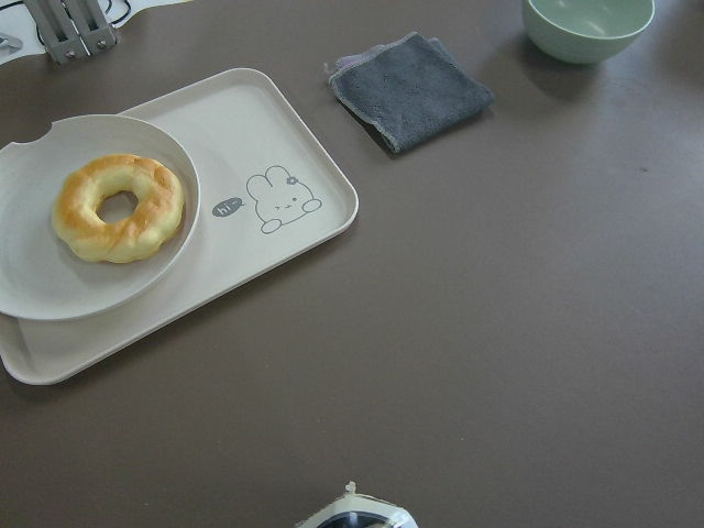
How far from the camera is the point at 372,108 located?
50.7 centimetres

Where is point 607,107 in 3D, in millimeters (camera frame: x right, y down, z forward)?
(264, -164, 526)

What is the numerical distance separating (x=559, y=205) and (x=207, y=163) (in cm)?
32.9

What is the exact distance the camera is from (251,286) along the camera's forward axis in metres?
0.423

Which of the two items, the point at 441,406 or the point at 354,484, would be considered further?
the point at 441,406

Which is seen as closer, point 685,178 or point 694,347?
point 694,347

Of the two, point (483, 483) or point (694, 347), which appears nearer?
point (483, 483)

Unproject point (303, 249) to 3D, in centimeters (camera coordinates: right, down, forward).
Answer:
(-4.1, -1.4, 42.8)

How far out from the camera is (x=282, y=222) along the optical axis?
45.1 centimetres

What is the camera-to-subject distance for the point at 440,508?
0.351 m

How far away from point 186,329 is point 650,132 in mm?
481

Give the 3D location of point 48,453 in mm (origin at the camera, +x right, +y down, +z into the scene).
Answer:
(-215, 133, 361)

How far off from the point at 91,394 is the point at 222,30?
15.91 inches

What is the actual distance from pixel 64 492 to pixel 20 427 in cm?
6.0

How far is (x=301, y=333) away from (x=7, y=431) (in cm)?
22.3

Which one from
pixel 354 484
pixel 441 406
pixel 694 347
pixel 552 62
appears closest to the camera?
pixel 354 484

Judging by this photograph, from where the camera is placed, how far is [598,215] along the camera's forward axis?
1.525 ft

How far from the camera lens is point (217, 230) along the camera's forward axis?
17.57 inches

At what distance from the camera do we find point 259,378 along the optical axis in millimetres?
389

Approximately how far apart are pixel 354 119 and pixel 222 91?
13.9 centimetres

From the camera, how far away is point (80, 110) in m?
0.506

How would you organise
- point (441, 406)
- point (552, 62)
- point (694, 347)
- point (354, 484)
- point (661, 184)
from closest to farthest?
point (354, 484) → point (441, 406) → point (694, 347) → point (661, 184) → point (552, 62)

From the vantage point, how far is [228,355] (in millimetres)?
396
